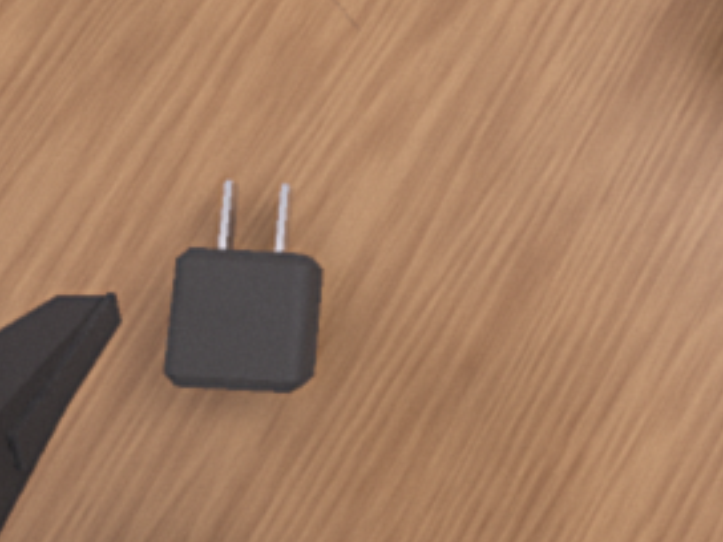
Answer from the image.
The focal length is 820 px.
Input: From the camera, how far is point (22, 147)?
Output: 21.2 cm.
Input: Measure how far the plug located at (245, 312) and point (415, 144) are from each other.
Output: 5.7 cm.
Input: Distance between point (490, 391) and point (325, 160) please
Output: 6.8 cm.
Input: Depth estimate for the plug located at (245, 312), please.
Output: 18.2 cm.
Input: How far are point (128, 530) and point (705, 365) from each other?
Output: 13.9 cm.
